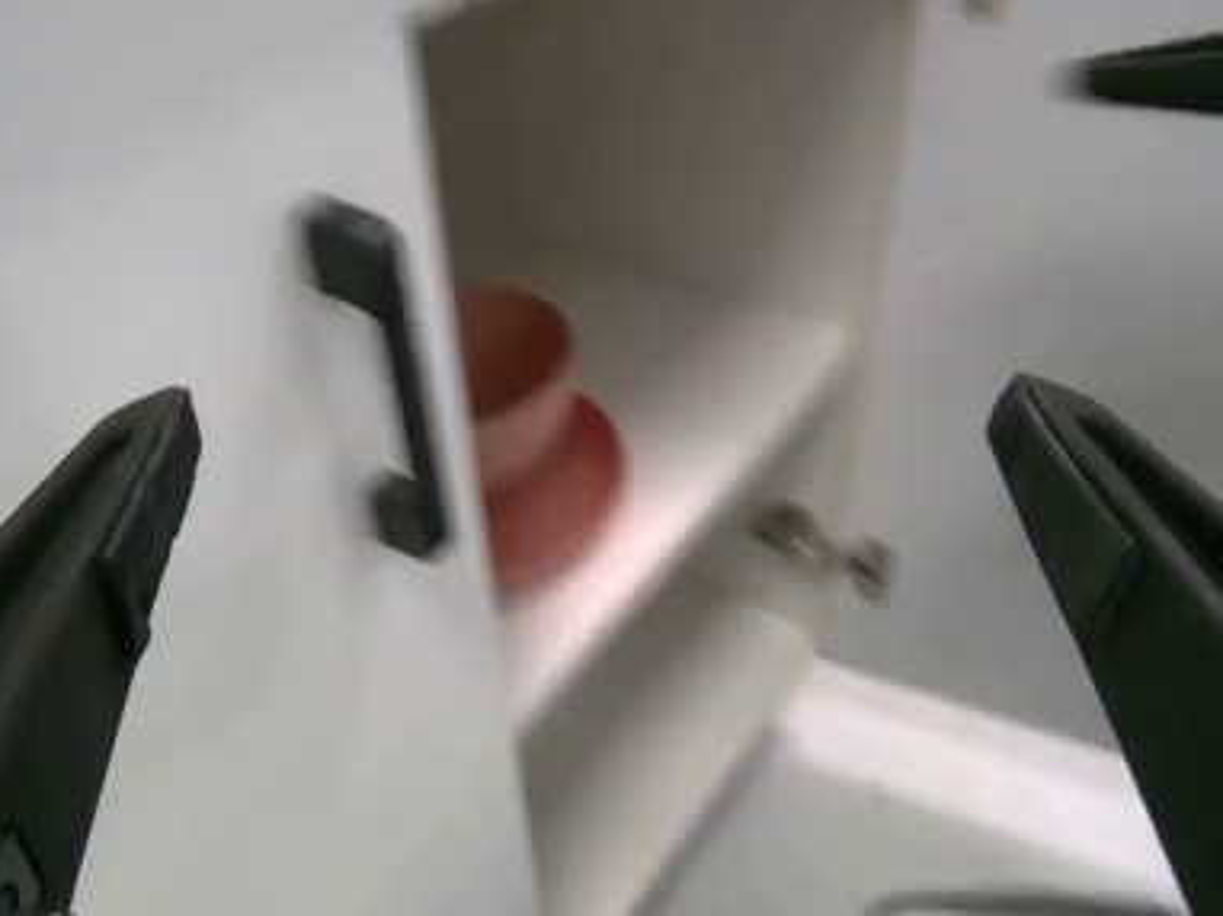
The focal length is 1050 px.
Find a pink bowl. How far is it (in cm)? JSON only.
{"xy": [513, 334], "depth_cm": 56.5}
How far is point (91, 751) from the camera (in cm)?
9.4
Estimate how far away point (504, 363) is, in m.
0.569
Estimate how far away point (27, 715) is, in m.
0.082
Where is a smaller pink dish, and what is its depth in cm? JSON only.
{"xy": [549, 514], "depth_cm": 51.1}
